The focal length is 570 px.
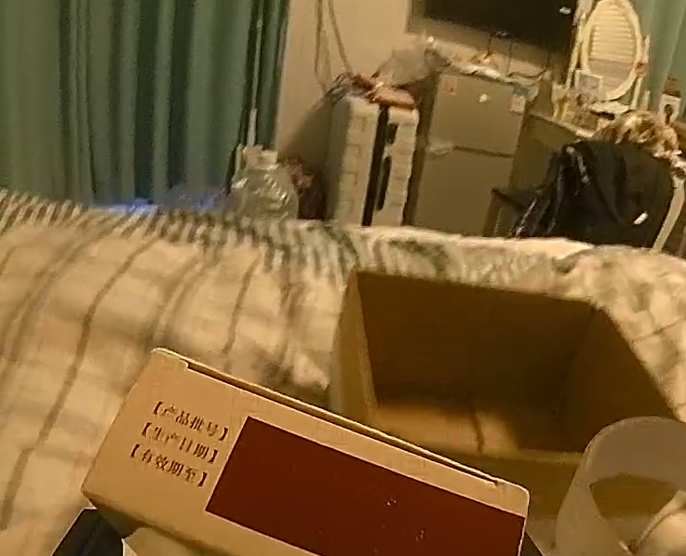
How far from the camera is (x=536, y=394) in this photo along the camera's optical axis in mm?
485

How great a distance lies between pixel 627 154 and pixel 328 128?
1.32 m

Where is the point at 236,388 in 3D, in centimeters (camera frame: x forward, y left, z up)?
(9.4, 1.8, -1.8)

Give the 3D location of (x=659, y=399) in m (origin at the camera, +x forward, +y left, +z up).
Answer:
(0.347, -0.221, -0.075)

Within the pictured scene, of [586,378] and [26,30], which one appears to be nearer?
[586,378]

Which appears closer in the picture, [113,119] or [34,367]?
[34,367]

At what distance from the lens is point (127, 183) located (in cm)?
242.4

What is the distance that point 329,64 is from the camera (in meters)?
2.36

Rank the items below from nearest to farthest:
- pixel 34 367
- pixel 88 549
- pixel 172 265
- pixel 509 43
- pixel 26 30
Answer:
pixel 88 549 → pixel 34 367 → pixel 172 265 → pixel 26 30 → pixel 509 43

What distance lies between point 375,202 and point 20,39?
1428mm

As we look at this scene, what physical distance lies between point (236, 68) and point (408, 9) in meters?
0.78

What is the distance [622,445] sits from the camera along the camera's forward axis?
19.0 centimetres

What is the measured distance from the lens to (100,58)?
7.046ft

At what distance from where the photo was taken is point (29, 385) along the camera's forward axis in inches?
12.53

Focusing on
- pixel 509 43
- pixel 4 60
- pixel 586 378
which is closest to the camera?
pixel 586 378

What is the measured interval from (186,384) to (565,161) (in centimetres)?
171.7

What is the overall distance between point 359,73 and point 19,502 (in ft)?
7.85

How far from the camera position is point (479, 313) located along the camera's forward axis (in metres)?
0.45

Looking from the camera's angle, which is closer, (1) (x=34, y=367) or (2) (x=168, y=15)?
(1) (x=34, y=367)

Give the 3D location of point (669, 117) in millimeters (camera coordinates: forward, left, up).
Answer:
(2634, -1746, 918)

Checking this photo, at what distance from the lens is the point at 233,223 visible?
0.69 m

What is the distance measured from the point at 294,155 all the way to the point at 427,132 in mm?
634

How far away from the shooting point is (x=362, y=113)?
205.1 centimetres
